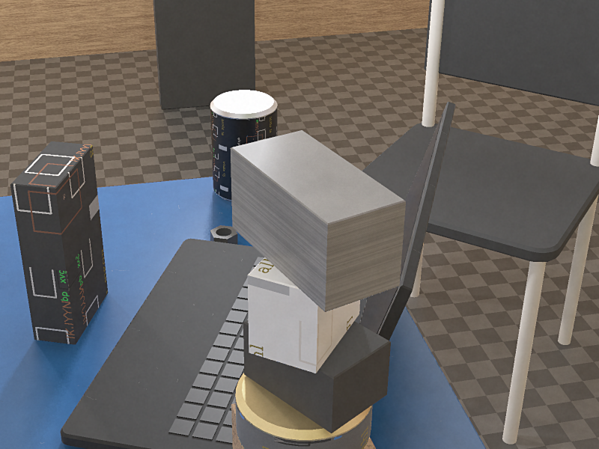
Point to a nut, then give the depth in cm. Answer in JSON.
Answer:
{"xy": [224, 235], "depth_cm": 102.2}

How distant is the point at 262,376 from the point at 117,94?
9.894ft

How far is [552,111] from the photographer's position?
3.405 m

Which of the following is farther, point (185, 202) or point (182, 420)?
point (185, 202)

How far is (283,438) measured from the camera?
0.565m

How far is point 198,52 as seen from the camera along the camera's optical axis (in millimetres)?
3296

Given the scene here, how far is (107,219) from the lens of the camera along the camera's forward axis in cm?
105.7

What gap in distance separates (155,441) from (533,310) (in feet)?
3.849

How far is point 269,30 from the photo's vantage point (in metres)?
3.987

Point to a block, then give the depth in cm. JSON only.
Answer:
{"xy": [317, 218], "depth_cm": 48.0}

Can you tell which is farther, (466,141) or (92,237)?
(466,141)

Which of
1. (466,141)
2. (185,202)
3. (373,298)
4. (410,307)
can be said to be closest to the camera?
(373,298)

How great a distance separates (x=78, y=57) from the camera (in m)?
3.803

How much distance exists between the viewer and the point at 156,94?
11.452 ft

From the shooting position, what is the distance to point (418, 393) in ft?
2.660

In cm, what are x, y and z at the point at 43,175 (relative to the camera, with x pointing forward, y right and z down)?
(80.2, -21.2, -4.1)

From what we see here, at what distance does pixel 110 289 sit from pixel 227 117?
0.755 feet

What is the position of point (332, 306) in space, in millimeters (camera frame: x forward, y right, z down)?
(500, 17, 42)

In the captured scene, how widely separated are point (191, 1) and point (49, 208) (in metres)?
2.521
